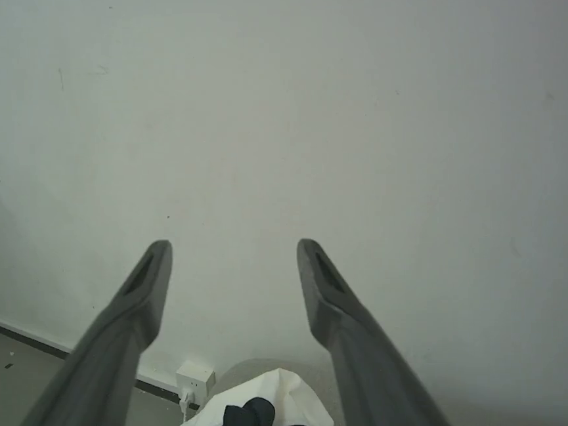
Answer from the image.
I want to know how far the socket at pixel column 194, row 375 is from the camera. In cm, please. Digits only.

71.0

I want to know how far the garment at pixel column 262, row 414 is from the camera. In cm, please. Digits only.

33.3

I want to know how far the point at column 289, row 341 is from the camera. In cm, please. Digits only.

71.7

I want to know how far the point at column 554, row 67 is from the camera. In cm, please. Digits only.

44.3

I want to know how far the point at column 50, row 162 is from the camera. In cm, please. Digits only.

76.4

